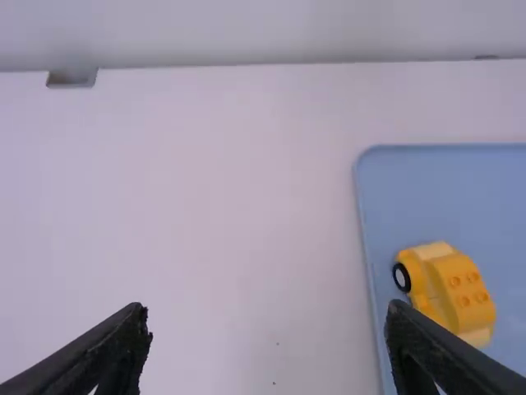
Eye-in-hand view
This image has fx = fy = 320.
**Question:** gripper left of the black wheel? Format: JSON
**Answer:** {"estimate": true}

**Question:** to line up with the small car, should the gripper go left or right? Format: JSON
**Answer:** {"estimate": "right"}

